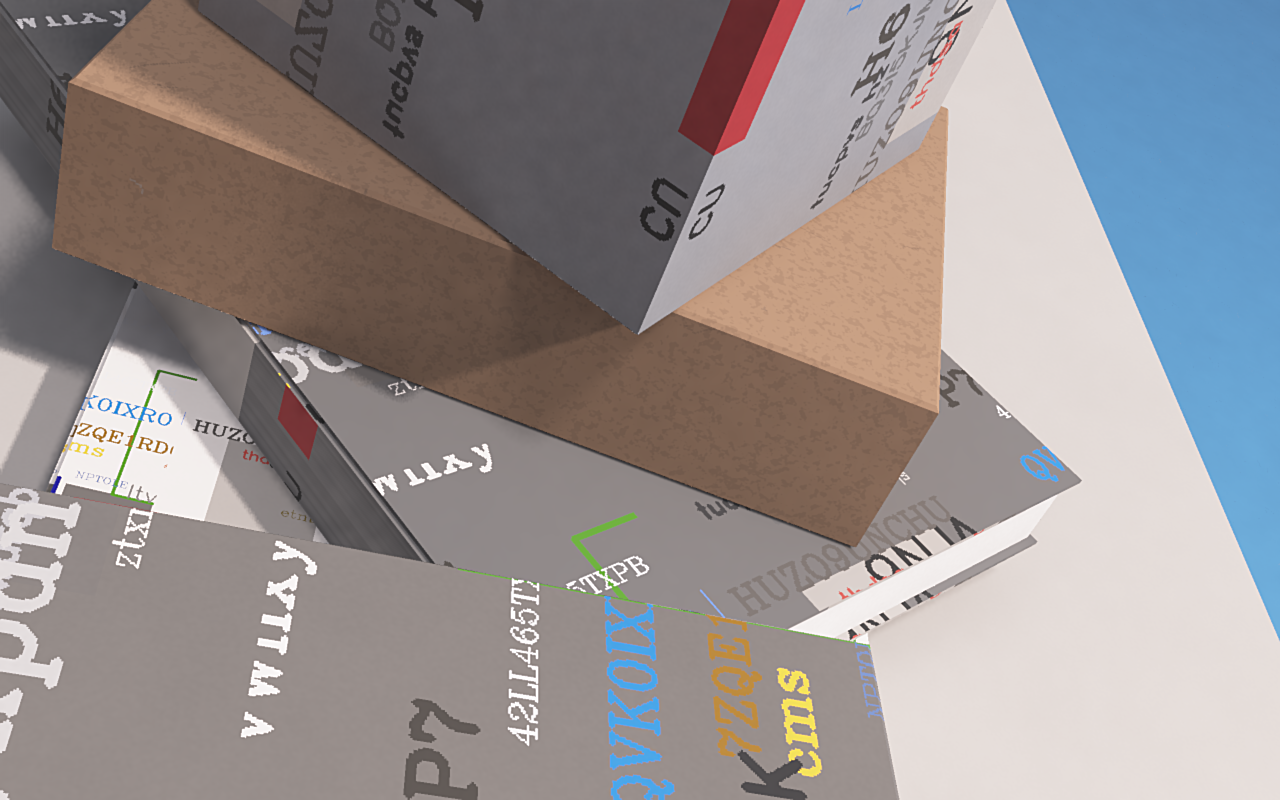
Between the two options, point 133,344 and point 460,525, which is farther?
point 133,344

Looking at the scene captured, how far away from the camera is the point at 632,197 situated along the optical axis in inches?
9.64

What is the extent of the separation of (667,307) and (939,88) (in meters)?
0.095

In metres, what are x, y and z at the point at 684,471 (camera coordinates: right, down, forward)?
(0.008, 0.013, 0.288)

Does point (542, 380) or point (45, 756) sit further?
point (542, 380)

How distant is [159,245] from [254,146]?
0.030 m

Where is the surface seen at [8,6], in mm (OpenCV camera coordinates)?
(-135, -84, 332)

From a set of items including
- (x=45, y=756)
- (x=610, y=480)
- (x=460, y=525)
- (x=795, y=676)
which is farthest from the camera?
(x=610, y=480)

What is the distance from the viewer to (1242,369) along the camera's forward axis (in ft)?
5.653

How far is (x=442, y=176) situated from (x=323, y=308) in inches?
1.35

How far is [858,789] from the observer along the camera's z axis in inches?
7.05

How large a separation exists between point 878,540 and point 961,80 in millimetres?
291

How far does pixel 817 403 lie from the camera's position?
0.896 ft

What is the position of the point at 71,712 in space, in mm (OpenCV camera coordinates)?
(-56, 31, 154)

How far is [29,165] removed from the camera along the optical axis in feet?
1.151

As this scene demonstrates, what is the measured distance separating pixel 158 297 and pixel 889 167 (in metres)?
0.152

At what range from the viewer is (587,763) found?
0.169 metres

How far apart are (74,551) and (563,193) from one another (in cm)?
11.0

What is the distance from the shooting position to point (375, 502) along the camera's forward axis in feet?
0.868

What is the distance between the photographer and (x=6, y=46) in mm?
334

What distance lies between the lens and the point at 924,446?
1.062 feet

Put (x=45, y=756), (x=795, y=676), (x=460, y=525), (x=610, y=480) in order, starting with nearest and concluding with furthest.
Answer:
(x=45, y=756) → (x=795, y=676) → (x=460, y=525) → (x=610, y=480)

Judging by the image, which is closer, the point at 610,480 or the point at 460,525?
the point at 460,525
